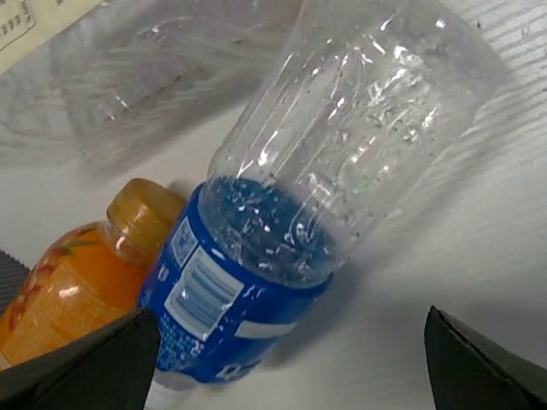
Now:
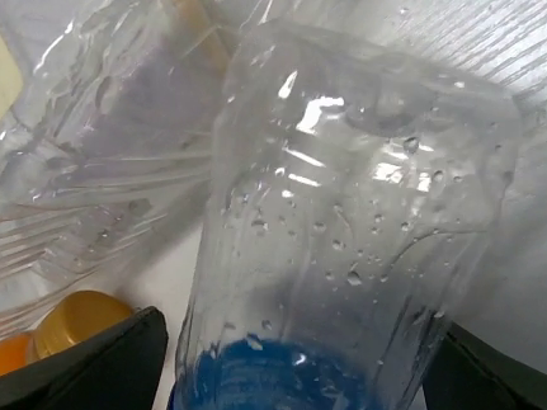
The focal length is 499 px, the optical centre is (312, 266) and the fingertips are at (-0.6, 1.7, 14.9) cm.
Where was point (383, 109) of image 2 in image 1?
[412, 26]
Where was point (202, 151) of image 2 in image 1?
[268, 39]
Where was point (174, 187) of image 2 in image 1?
[237, 63]
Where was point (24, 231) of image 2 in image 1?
[117, 65]
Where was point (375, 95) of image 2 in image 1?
[409, 13]
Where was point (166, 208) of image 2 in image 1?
[217, 83]
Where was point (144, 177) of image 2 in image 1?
[224, 44]
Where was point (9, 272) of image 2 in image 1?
[82, 105]
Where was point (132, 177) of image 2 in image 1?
[218, 41]
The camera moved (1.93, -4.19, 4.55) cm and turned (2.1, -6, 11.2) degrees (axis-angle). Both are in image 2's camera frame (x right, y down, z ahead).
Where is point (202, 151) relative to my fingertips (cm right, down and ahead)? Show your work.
Same point in image 1: (268, 39)
Lens distortion: small
Without the rotation = (268, 39) rotated by (-2.1, 6, -11.2) degrees = (280, 70)
Disparity in y = 70 - 151 = -81 px
Pixels from centre = 70 - 266 = -196 px
Depth = (focal length * move down - pixels from centre * move ahead) / disparity = (499 * (-4.19) - (-196) * 4.55) / (-81) = (-2090.81 - (-891.8)) / (-81) = -1199.01 / (-81) = 14.8 cm
Right of the camera = (x - centre x) * depth / focal length = (202 - 312) * 14.8 / 499 = -3.3 cm
Down from the camera = (y - centre y) * depth / focal length = (151 - 266) * 14.8 / 499 = -3.4 cm
From the fingertips = (right, down, depth) - fingertips = (-3.3, -3.4, 14.8) - (-0.6, 1.7, 14.9) = (-2.7, -5.1, -0.1) cm
If I closed now, would that point be between the fingertips? no
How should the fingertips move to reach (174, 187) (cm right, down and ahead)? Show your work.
Same point in image 1: (237, 63)
Lens distortion: small
Without the rotation = (237, 63) rotated by (-2.1, 6, -11.2) degrees = (255, 99)
Disparity in y = 99 - 187 = -88 px
Pixels from centre = 99 - 266 = -167 px
Depth = (focal length * move down - pixels from centre * move ahead) / disparity = (499 * (-4.19) - (-167) * 4.55) / (-88) = (-2090.81 - (-759.85)) / (-88) = -1330.96 / (-88) = 15.1 cm
Right of the camera = (x - centre x) * depth / focal length = (174 - 312) * 15.1 / 499 = -4.2 cm
Down from the camera = (y - centre y) * depth / focal length = (187 - 266) * 15.1 / 499 = -2.4 cm
From the fingertips = (right, down, depth) - fingertips = (-4.2, -2.4, 15.1) - (-0.6, 1.7, 14.9) = (-3.6, -4.1, 0.2) cm
If I closed now, would that point be between the fingertips? no
